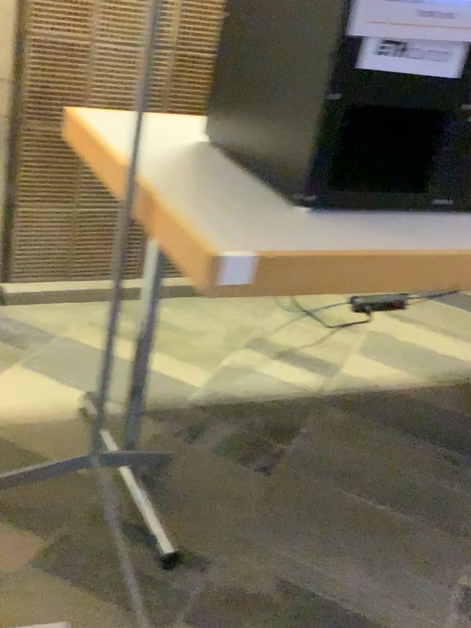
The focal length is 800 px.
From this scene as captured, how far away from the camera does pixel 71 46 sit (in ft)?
7.32

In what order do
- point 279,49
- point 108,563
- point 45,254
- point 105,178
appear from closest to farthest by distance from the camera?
1. point 279,49
2. point 105,178
3. point 108,563
4. point 45,254

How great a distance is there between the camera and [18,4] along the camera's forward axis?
82.8 inches

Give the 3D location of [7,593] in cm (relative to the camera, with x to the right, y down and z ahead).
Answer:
(-41, 50, 146)

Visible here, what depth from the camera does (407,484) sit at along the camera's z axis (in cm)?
203

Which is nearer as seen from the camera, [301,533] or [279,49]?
[279,49]

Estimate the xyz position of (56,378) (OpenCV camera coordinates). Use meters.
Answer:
(-0.47, 0.17, 2.12)

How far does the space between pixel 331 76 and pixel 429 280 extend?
37cm

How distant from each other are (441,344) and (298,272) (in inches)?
65.6

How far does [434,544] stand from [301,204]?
880 millimetres

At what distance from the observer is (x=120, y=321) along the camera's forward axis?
93.5 inches

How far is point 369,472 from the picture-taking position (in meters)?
2.04

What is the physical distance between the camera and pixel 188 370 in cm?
230

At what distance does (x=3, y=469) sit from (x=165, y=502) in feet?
1.19

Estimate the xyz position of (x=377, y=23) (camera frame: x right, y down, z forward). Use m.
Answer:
(0.23, -0.47, 1.28)

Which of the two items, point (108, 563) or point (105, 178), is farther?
point (108, 563)

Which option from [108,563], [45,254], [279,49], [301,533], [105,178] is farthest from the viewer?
[45,254]

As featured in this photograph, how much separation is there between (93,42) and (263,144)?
1.05 meters

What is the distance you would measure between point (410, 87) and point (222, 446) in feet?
3.34

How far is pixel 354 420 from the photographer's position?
7.39 feet

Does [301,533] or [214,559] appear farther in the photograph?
[301,533]

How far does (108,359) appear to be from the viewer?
1.69 metres

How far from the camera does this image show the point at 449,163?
148cm
